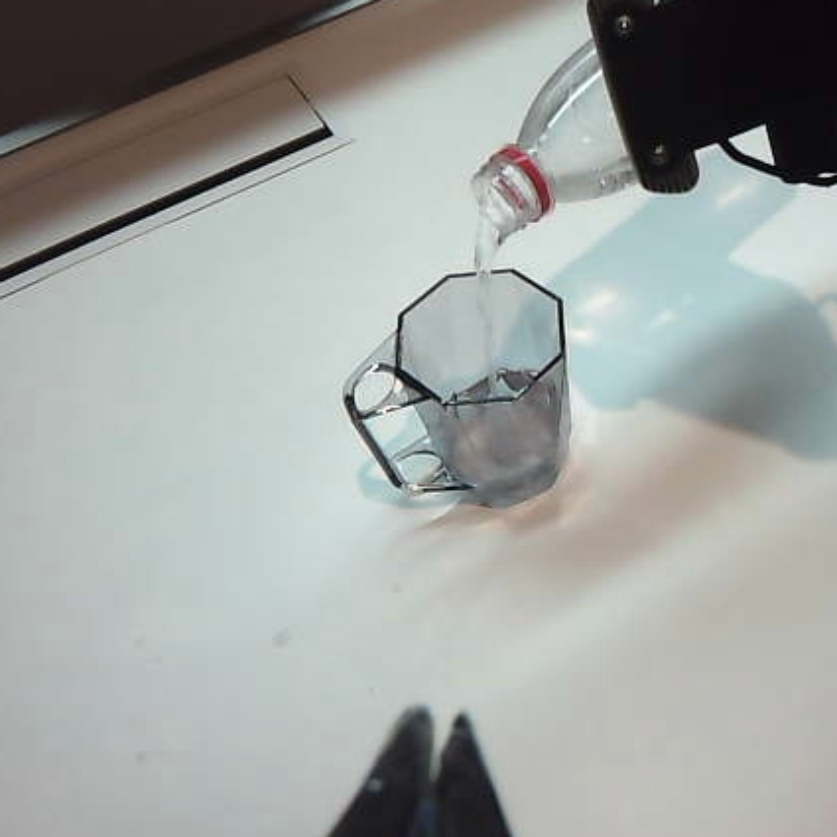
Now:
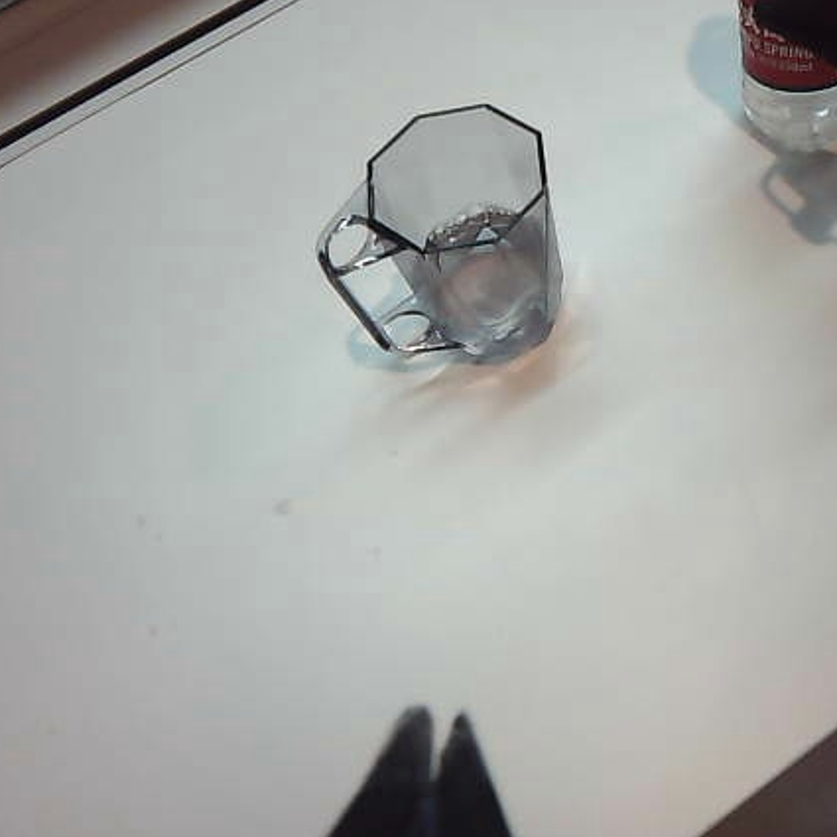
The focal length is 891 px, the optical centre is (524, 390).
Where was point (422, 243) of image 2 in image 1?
[444, 395]
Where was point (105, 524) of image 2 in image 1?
[104, 646]
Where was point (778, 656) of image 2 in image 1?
[770, 824]
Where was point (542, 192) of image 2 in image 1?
[560, 354]
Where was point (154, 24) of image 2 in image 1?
[195, 162]
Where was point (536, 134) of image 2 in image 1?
[558, 302]
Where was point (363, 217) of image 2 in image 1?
[390, 366]
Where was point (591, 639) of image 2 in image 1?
[584, 794]
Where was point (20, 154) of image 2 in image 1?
[55, 273]
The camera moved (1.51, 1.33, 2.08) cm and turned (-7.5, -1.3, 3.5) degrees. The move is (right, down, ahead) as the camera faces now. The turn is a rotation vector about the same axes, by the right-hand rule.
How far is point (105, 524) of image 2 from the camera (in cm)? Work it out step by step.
Same point in image 1: (104, 646)
Lens distortion: small
Corrected for the turn = (104, 646) rotated by (7.5, 1.3, -3.5) degrees = (153, 545)
Disparity in x = 153 - 105 = 48 px
Pixels from centre = 153 - 524 = -371 px
Depth = (focal length × move right - pixels from centre × move ahead) / disparity = (891 × 1.51 - (-371) × 2.08) / 48 = (1345.41 - (-771.68)) / 48 = 2117.09 / 48 = 44.1 cm
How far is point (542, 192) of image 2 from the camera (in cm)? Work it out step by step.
Same point in image 1: (560, 354)
Lens distortion: small
Corrected for the turn = (560, 354) rotated by (7.5, 1.3, -3.5) degrees = (575, 233)
Disparity in y = 233 - 192 = 41 px
Pixels from centre = 233 - 390 = -157 px
Depth = (focal length × move down - pixels from centre × move ahead) / disparity = (891 × 1.33 - (-157) × 2.08) / 41 = (1185.03 - (-326.56)) / 41 = 1511.59 / 41 = 36.9 cm
